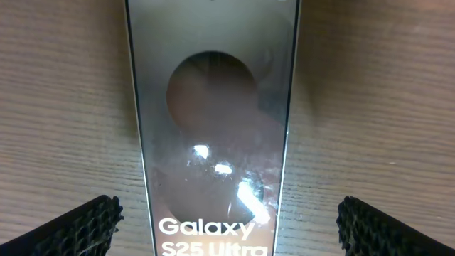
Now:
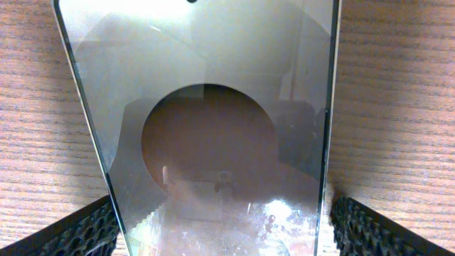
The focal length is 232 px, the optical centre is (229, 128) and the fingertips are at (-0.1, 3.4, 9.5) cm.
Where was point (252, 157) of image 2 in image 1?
[241, 107]
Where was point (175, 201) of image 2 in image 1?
[185, 134]
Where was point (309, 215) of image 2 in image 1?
[277, 152]
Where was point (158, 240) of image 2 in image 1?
[169, 167]
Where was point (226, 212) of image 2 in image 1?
[220, 146]
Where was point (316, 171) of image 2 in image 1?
[283, 120]
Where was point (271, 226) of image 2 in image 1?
[250, 159]
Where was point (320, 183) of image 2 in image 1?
[285, 128]
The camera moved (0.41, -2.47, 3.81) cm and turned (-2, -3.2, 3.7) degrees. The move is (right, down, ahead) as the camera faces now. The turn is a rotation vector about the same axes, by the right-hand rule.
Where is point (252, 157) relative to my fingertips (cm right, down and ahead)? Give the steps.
In image 1: (241, 107)
Lens distortion: small
With the camera's turn undone = (241, 107) rotated by (2, 3.2, -3.7) degrees = (252, 98)
Parallax in y = 98 − 157 = -59 px
Pixels from centre = 98 − 128 = -30 px
Depth = (focal length × move down − pixels from centre × move ahead) ÷ parallax = (232 × (-2.47) − (-30) × 3.81) ÷ (-59) = (-573.04 − (-114.3)) ÷ (-59) = -458.74 ÷ (-59) = 7.8 cm
Right of the camera = (x − centre x) × depth ÷ focal length = (252 − 229) × 7.8 ÷ 232 = 0.8 cm
Down from the camera = (y − centre y) × depth ÷ focal length = (157 − 128) × 7.8 ÷ 232 = 1.0 cm
Offset = (right, down, depth) − fingertips = (0.8, 1.0, 7.8) − (-0.1, 3.4, 9.5) = (0.9, -2.4, -1.7) cm
Would closing now pinch that exact spot? no
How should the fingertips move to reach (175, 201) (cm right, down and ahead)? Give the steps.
In image 1: (185, 134)
Lens distortion: small
With the camera's turn undone = (185, 134) rotated by (2, 3.2, -3.7) degrees = (199, 128)
Parallax in y = 128 − 201 = -73 px
Pixels from centre = 128 − 128 = 0 px
Depth = (focal length × move down − pixels from centre × move ahead) ÷ parallax = (232 × (-2.47) − 0 × 3.81) ÷ (-73) = (-573.04 − 0) ÷ (-73) = -573.04 ÷ (-73) = 7.8 cm
Right of the camera = (x − centre x) × depth ÷ focal length = (175 − 229) × 7.8 ÷ 232 = -1.8 cm
Down from the camera = (y − centre y) × depth ÷ focal length = (201 − 128) × 7.8 ÷ 232 = 2.5 cm
Offset = (right, down, depth) − fingertips = (-1.8, 2.5, 7.8) − (-0.1, 3.4, 9.5) = (-1.7, -0.9, -1.7) cm
Would closing now pinch that exact spot? maybe
